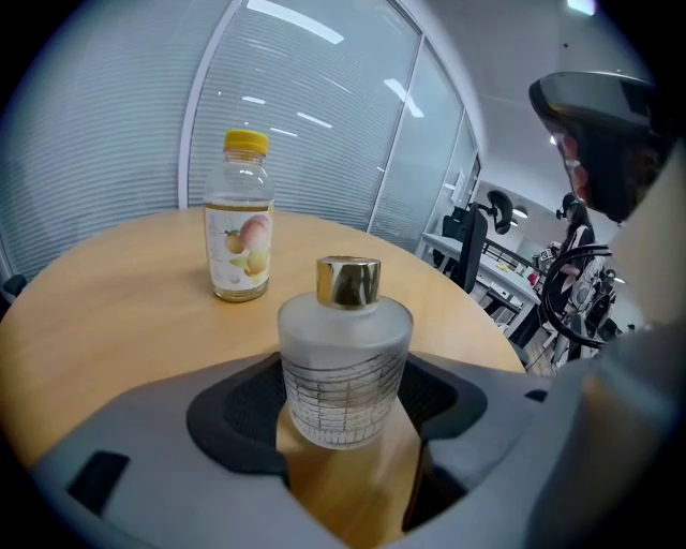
Operator: Check whether the distance from the camera to the surface at x=490, y=228 is below 250 inches. Answer in JSON.
Robot: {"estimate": true}
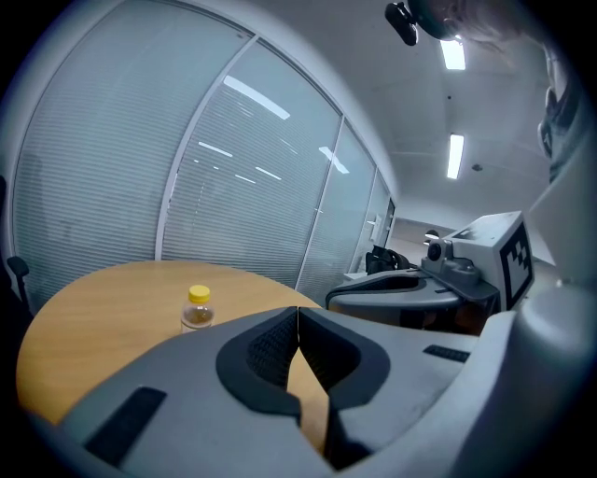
Operator: Check whether the distance from the camera to the surface at x=363, y=246 is below 200 inches. Answer in JSON.
Robot: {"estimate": true}
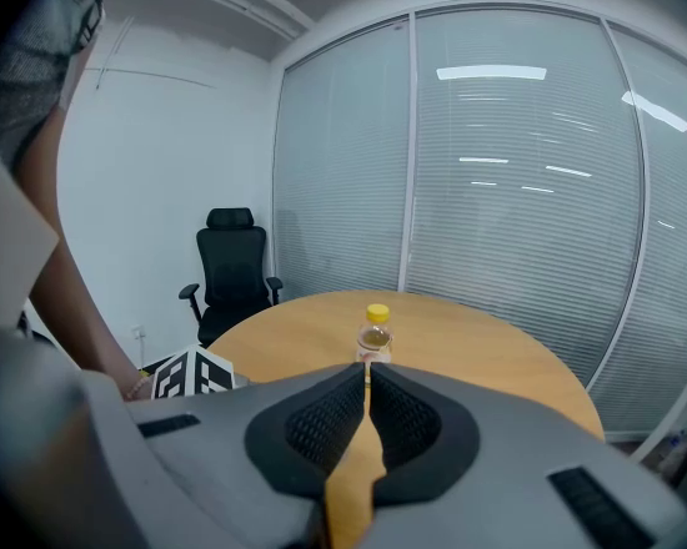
Operator: Check whether the distance from the camera to the surface at x=346, y=328 is below 50 inches. Answer in JSON.
Robot: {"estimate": true}
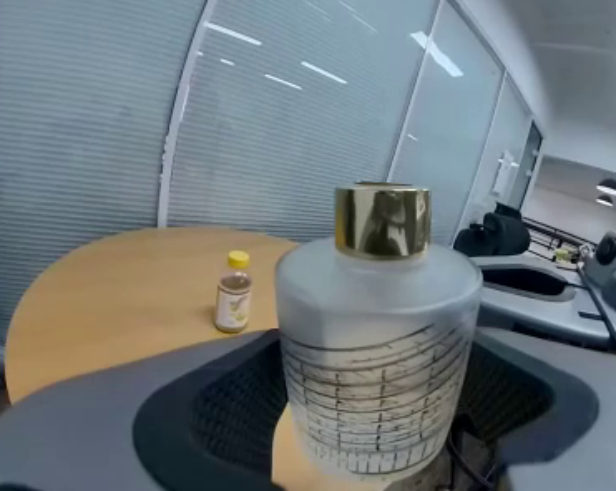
Operator: Check whether the distance from the camera to the surface at x=359, y=175 is below 30 inches. Answer in JSON.
Robot: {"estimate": false}
